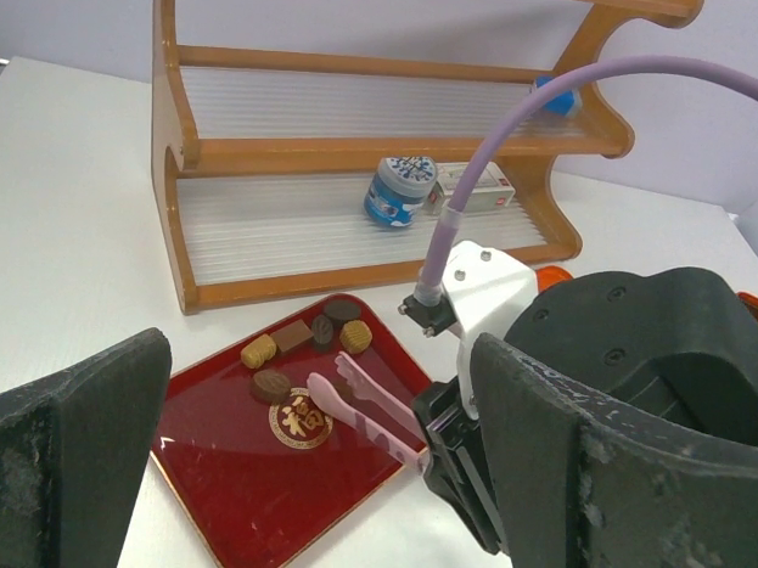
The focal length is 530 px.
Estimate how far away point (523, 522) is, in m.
0.11
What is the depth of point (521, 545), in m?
0.11
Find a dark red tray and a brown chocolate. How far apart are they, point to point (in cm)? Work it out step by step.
Dark red tray: pixel (267, 483), depth ≈ 40.9 cm
Brown chocolate: pixel (270, 384), depth ≈ 44.8 cm
Offset across the image ≈ 7.0 cm
Depth offset = 44.8 - 40.9 = 3.9 cm
Straight-line distance = sqrt(offset across the image^2 + depth offset^2) = sqrt(7.0^2 + 3.9^2) = 8.0 cm
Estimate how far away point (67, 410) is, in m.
0.09
